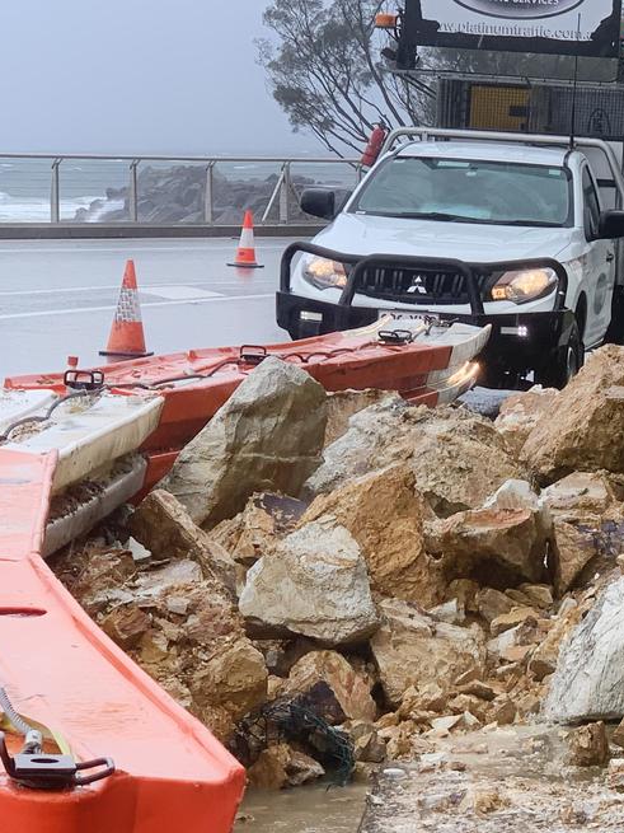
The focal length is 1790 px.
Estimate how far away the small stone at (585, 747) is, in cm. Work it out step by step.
Endpoints: (588, 722), (588, 767)
True span ≈ 13.5 cm
Span in pixels = 767 − 722 = 45 px
Depth = focal length × true span ÷ span in pixels = 1790 × 13.5 ÷ 45 = 537.0 cm
